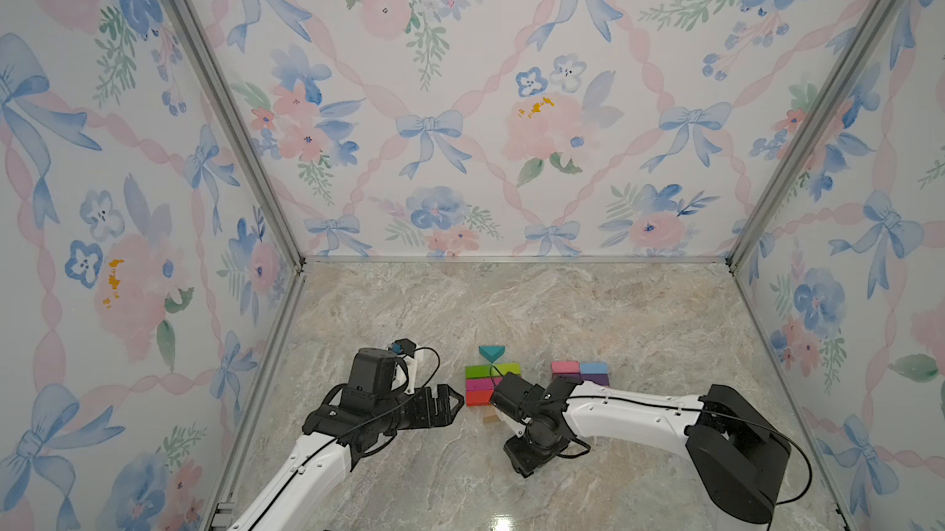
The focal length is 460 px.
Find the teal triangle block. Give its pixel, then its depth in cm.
(490, 353), 102.3 cm
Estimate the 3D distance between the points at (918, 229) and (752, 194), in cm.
40.7
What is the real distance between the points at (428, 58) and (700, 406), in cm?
77.5
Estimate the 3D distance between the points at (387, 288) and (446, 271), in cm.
15.9
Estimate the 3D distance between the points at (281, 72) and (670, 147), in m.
0.82
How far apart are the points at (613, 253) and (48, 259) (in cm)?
112.5
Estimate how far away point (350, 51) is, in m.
0.87
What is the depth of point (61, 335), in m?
0.56
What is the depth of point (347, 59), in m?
0.88
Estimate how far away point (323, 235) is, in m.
1.21
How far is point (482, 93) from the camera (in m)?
0.93
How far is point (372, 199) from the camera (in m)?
1.12
